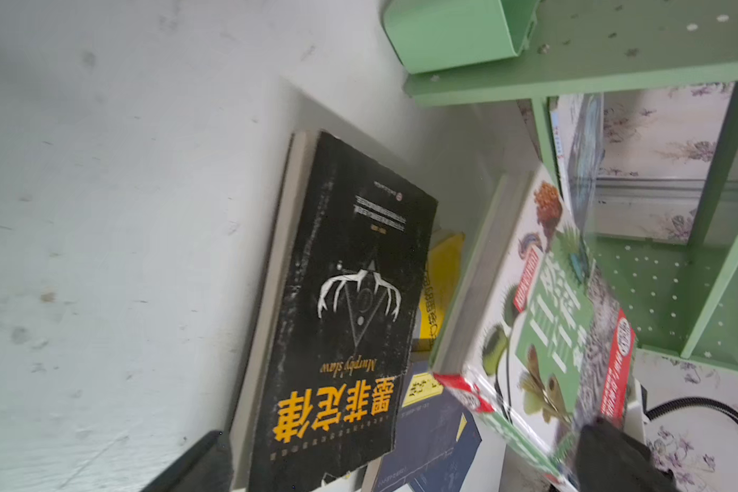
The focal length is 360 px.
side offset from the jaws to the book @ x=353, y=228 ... Left 1.6in.
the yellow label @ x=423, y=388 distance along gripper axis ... 7.9in.
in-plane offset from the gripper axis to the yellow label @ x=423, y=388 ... Right 0.6in, then down 7.8in.
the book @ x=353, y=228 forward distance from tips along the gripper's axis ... 6.6in.
